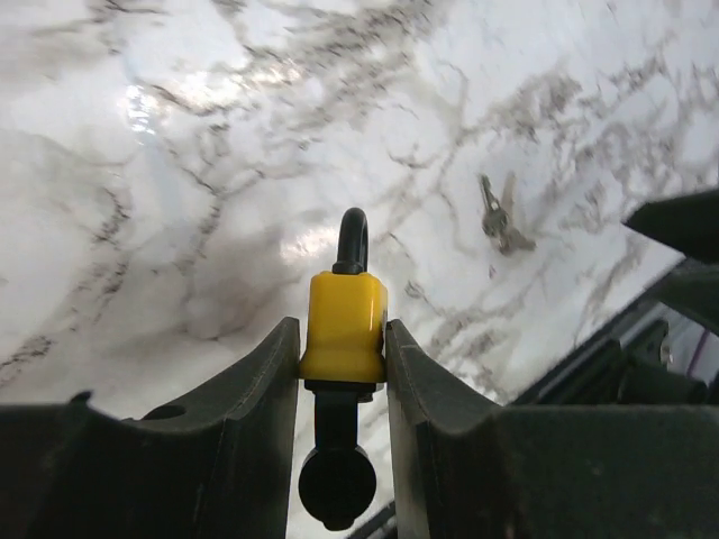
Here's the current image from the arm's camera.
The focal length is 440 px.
(1) What depth would a depth sensor at the camera report for the spot at (x=673, y=259)? No need to be exact. Answer in a sentence.
Solution: In this image, the depth of the spot at (x=673, y=259) is roughly 0.47 m.
(2) How far does the spot at (x=178, y=236) lie from the point of view of this shot? No need to be exact. Answer in a sentence.
Solution: The camera sees the spot at (x=178, y=236) at a depth of 0.17 m.
(3) Would you say the spot at (x=135, y=354) is behind the spot at (x=453, y=156), depth-wise, from the camera's view? True or false?
Solution: False
(4) which is deeper the spot at (x=65, y=267) or the spot at (x=625, y=293)
Answer in a sentence.
Solution: Of the spot at (x=65, y=267) and the spot at (x=625, y=293), the more remote from the camera is the spot at (x=625, y=293).
(5) What's the depth to the spot at (x=249, y=392)? No need to be exact. Answer in a sentence.
Solution: The image puts the spot at (x=249, y=392) at a depth of 0.09 m.
(6) Distance of the spot at (x=178, y=236) relative to the spot at (x=65, y=267)? No need to be exact. Answer in a sentence.
Solution: The spot at (x=178, y=236) lies at a distance from the spot at (x=65, y=267) of about 0.04 m.
(7) Not the pixel distance, the real one: how far is the spot at (x=453, y=156) from the spot at (x=135, y=354)? No need to be exact. Answer in a sentence.
Solution: The estimated distance from the spot at (x=135, y=354) to the spot at (x=453, y=156) is 0.19 m.
